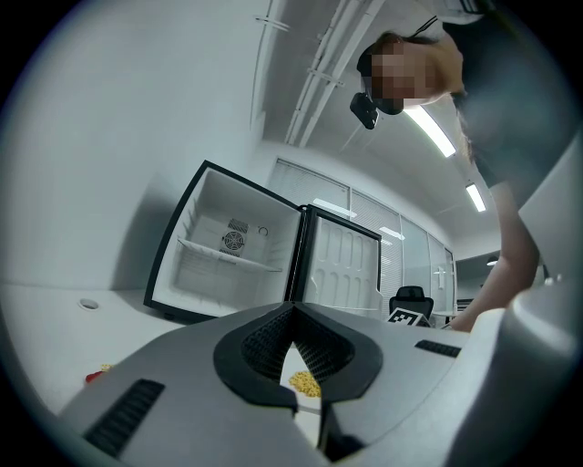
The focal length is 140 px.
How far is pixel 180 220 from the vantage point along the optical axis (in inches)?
12.70

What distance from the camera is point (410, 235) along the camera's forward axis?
2.030 metres

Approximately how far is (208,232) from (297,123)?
1.738 meters

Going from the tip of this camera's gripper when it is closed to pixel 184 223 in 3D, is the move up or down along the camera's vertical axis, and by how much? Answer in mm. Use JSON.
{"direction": "up", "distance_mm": 89}

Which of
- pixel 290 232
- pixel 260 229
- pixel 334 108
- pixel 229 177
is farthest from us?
pixel 334 108

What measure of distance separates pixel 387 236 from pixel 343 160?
4.511 ft

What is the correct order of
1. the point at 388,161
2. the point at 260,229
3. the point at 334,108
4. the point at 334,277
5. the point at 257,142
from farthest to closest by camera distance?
1. the point at 388,161
2. the point at 334,108
3. the point at 257,142
4. the point at 260,229
5. the point at 334,277

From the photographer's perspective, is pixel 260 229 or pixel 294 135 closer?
pixel 260 229

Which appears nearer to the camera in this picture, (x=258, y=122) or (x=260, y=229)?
(x=260, y=229)

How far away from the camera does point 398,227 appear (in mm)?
1972

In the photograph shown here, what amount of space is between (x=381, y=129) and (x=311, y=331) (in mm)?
3007

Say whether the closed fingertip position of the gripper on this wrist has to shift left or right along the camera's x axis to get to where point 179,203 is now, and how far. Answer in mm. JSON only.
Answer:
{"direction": "left", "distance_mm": 322}

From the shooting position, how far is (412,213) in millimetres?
2208

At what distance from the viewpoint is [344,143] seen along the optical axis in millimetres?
1940

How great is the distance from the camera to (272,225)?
2.227 ft

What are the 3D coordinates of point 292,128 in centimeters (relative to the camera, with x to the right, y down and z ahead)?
(2.7, -139.3, 153.5)

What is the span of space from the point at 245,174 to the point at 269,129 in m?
0.978

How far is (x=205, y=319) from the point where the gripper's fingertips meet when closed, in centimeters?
35.5

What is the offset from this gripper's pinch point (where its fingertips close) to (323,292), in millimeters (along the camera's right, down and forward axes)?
(107, 148, 344)

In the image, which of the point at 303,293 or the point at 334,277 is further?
the point at 334,277

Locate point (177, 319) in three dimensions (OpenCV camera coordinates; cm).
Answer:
(-31.8, 23.8, 28.5)

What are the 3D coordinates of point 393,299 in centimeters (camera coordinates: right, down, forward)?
(121.3, 76.2, 131.3)

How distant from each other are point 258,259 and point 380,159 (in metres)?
3.128

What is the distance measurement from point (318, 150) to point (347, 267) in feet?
6.574

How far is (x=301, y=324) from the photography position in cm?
8.9

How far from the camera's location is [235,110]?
69.3cm

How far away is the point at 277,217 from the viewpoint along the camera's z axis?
60.4 centimetres
